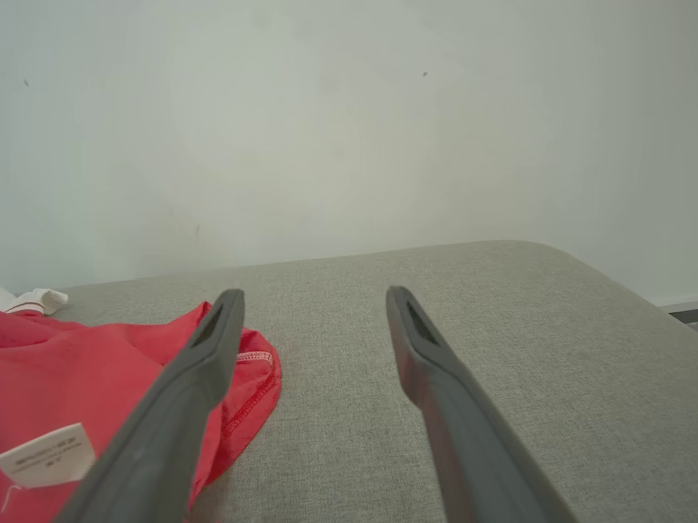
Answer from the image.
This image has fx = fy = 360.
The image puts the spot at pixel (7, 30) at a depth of four hundred thirty-two millimetres.
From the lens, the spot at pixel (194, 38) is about four hundred seventy-six millimetres away.
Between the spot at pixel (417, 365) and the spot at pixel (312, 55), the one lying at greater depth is the spot at pixel (312, 55).
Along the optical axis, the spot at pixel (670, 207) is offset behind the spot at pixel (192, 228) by one hundred twenty-four millimetres.
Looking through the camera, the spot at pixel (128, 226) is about five hundred sixty-nine millimetres away.
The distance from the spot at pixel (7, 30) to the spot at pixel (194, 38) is two hundred fifty-four millimetres.
